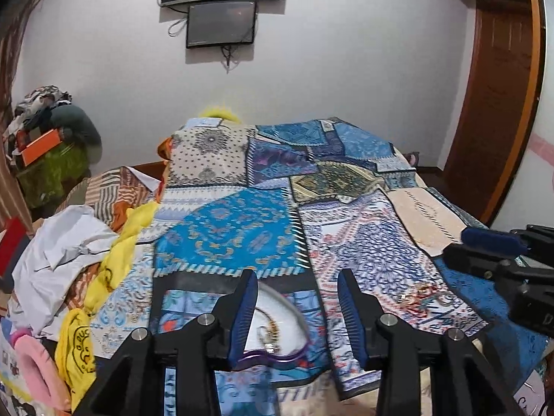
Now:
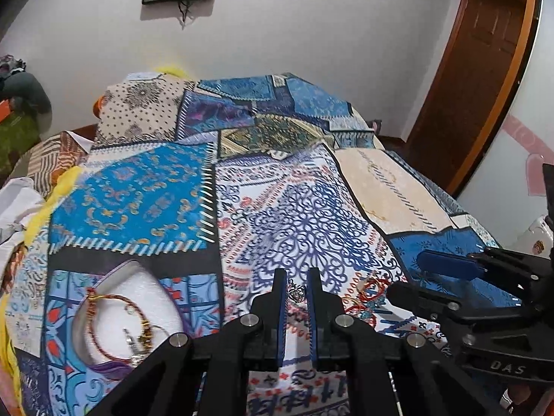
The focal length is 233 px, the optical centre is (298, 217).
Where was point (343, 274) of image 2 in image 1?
[405, 284]
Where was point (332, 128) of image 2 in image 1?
[379, 169]
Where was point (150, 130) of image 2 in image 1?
[223, 174]
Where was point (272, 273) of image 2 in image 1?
[361, 284]
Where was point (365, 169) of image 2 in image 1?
[413, 207]
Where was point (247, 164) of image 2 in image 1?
[323, 207]
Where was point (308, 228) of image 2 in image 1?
[380, 254]
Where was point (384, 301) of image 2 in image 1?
[433, 301]
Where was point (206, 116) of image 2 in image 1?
[270, 162]
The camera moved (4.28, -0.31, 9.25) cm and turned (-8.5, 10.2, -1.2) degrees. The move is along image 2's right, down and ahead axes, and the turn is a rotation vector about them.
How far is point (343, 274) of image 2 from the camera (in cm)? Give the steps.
Same point in image 1: (405, 284)
Lens distortion: too large to triangulate
Depth ~ 17.7 cm
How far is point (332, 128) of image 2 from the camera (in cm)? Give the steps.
Same point in image 1: (379, 169)
Lens distortion: too large to triangulate
Depth ~ 58.6 cm
